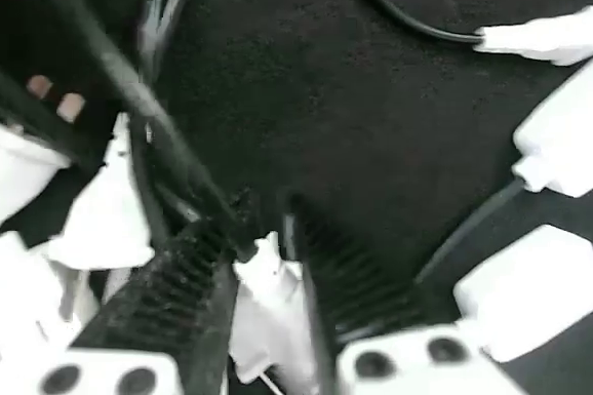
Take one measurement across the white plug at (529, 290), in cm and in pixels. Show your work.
Real size: about 3.5 cm
Edge pixels: (504, 251), (556, 334)
Size in the image = sqrt((556 - 504)^2 + (334 - 251)^2) = 98 px
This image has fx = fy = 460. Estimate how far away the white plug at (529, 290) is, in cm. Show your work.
Depth = focal length * real size / size in the image = 460 * 3.5 / 98 = 16.4 cm
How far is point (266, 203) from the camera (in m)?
0.156
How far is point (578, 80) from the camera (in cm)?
17.3
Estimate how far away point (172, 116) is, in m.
0.144
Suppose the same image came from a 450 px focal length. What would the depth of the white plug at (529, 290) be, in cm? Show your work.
Depth = focal length * real size / size in the image = 450 * 3.5 / 98 = 16.1 cm
